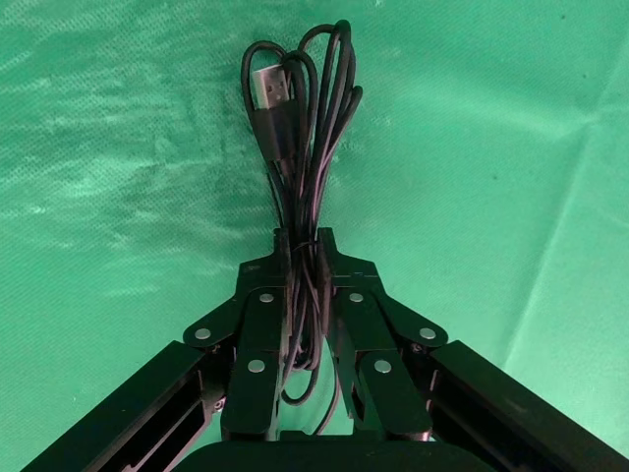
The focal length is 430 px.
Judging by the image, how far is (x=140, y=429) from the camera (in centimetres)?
7.5

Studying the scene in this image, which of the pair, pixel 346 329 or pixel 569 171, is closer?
pixel 346 329

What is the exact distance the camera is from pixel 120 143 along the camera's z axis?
0.14 m

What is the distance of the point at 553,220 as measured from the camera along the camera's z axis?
20.2 centimetres

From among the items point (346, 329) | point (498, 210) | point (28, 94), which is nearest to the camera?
point (346, 329)

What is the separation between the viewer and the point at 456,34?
0.528 ft

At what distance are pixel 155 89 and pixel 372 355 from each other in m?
0.11

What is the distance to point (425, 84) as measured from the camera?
0.16 meters

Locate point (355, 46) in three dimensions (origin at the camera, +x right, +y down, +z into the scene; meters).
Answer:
(0.014, -0.066, 0.152)

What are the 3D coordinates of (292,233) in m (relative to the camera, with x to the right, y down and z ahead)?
(-0.008, -0.001, 0.147)

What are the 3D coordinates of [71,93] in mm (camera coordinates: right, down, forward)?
(-76, -45, 128)

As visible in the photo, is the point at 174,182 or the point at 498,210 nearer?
the point at 174,182

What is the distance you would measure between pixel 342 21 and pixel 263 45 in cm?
2.7

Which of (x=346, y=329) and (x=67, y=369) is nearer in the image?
(x=346, y=329)

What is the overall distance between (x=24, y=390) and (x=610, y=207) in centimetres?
26.3

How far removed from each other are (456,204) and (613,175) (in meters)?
0.08

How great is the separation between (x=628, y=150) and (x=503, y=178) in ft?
0.21

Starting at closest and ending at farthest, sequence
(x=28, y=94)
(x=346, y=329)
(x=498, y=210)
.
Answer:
(x=346, y=329)
(x=28, y=94)
(x=498, y=210)

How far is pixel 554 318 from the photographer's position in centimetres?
22.2

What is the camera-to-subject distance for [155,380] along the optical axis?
0.08 meters

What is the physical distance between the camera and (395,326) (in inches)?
4.13

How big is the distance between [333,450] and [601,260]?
0.677 ft

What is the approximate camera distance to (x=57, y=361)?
0.15m
